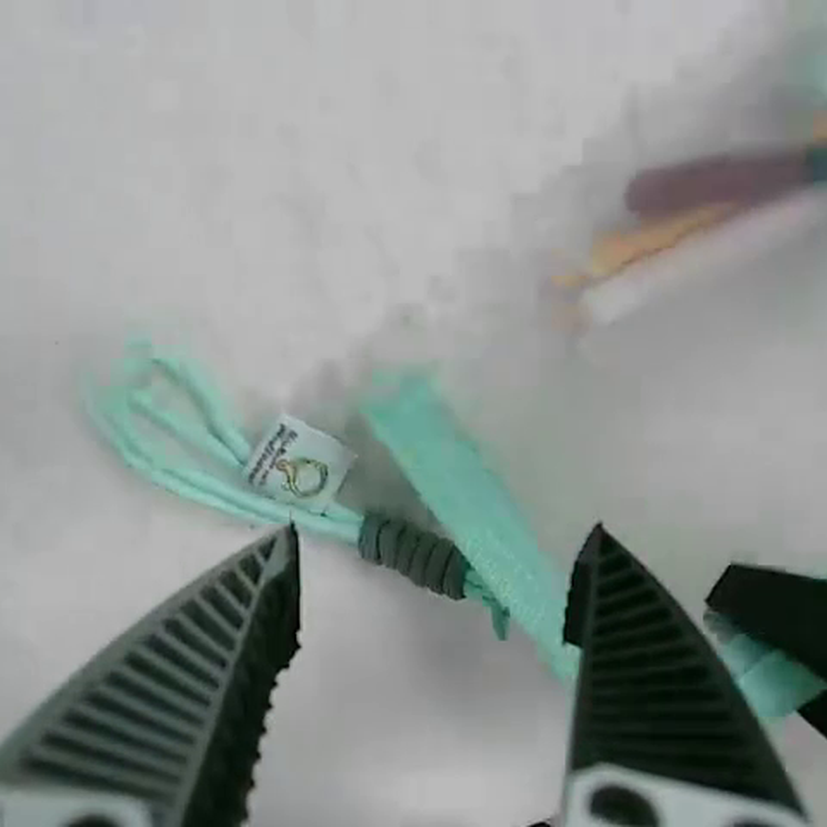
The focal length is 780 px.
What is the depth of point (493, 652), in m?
0.266
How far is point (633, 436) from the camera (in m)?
0.249
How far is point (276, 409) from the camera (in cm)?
25.0
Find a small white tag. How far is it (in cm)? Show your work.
Location: (300, 466)
Edge pixels: (259, 444), (340, 487)
Span in the image = √((340 − 259)² + (487 − 444)²) = 92 px
True span ≈ 3.0 cm
Depth = focal length × true span / span in the image = 780 × 3.0 / 92 = 25.4 cm
